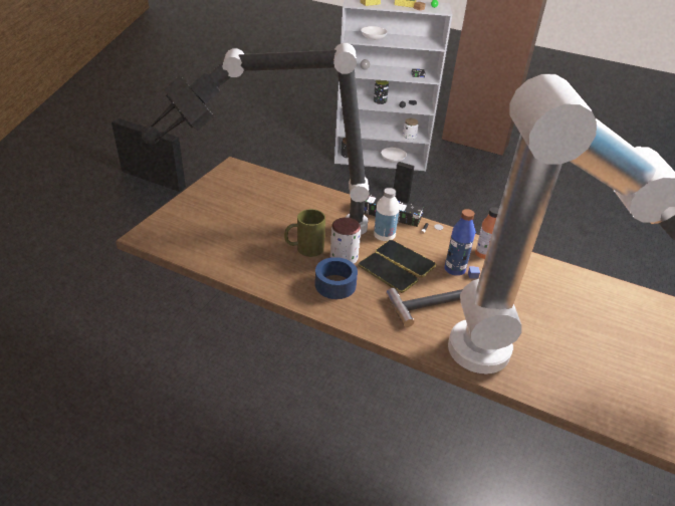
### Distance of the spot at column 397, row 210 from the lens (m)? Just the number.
1.55

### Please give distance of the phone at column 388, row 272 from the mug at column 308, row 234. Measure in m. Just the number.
0.23

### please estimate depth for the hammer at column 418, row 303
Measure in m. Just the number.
1.38

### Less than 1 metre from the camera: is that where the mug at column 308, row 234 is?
no

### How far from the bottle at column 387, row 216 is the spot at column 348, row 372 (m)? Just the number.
0.93

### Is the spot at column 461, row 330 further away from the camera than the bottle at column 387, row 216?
no

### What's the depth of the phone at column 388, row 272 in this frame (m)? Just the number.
1.48

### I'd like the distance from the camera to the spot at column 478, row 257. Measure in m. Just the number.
1.56

